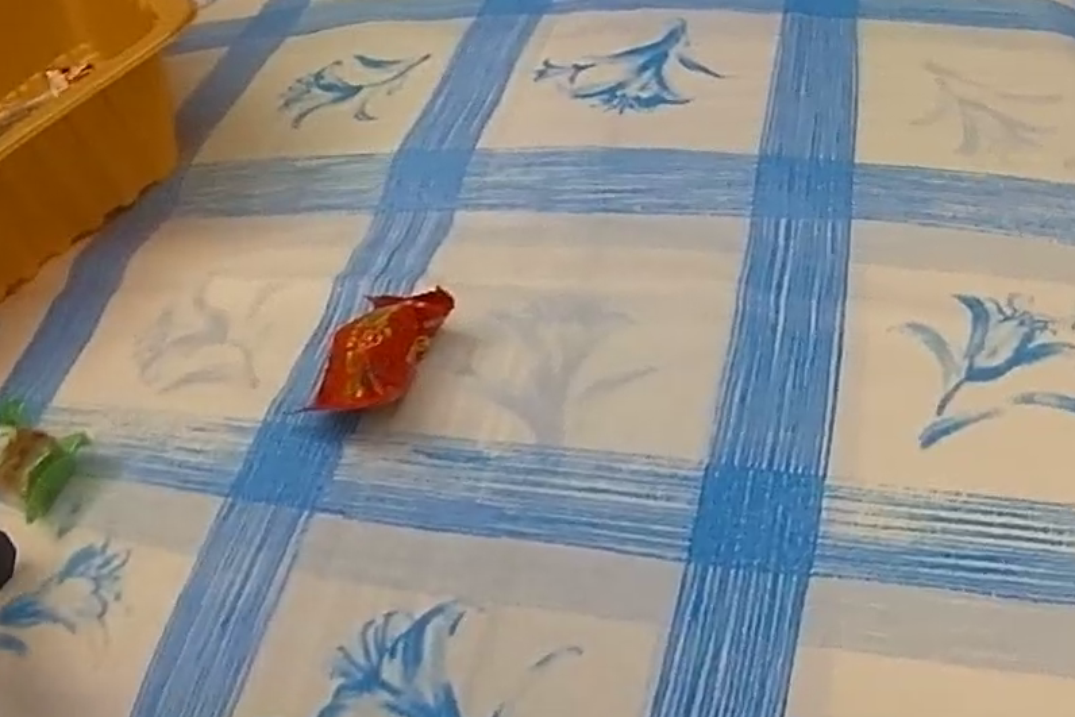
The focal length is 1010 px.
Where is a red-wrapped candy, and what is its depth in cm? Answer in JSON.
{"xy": [370, 363], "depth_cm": 25.2}
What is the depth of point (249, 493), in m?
0.26
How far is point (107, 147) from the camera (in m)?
0.32
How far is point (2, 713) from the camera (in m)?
0.24
